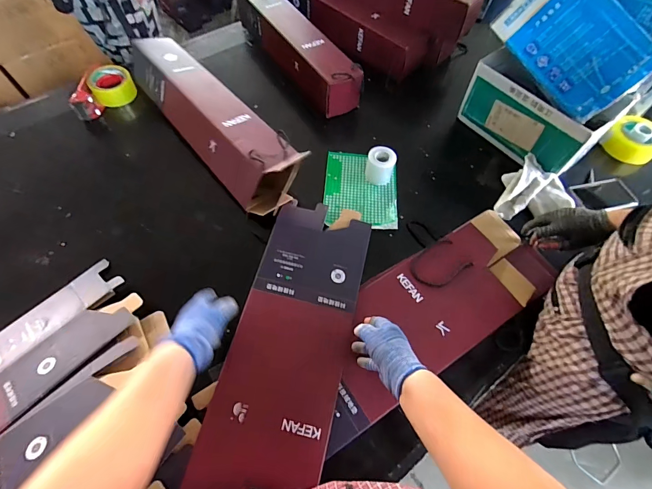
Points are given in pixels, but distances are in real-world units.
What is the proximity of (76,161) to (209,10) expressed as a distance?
1.723 metres

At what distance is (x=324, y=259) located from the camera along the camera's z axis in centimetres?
67.5

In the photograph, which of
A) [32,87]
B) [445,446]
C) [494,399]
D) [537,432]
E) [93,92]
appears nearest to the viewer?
[445,446]

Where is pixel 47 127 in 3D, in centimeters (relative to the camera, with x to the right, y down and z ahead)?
(-66.1, -27.7, 81.6)

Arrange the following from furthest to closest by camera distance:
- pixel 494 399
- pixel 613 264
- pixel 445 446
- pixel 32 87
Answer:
1. pixel 32 87
2. pixel 494 399
3. pixel 613 264
4. pixel 445 446

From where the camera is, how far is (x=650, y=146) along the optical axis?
0.768 meters

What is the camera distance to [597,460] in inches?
45.74

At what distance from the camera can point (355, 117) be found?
897mm

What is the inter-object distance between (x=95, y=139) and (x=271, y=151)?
48.5cm

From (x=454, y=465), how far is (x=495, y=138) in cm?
69.7

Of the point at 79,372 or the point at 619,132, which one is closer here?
the point at 79,372

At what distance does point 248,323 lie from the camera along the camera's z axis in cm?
60.4

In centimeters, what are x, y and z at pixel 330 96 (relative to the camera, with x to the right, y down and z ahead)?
(1.0, -34.5, 79.8)

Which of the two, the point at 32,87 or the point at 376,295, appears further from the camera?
the point at 32,87

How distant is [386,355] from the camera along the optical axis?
48.2cm

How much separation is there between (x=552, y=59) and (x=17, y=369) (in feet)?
3.416

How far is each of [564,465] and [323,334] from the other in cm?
124.9

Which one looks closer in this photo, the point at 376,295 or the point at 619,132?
the point at 376,295

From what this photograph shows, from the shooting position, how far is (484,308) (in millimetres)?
637

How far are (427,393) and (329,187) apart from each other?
48.6cm

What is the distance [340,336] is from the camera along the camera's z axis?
2.000 ft

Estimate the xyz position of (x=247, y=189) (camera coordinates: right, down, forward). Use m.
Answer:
(-0.159, -0.111, 0.696)

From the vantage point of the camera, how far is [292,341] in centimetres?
60.5
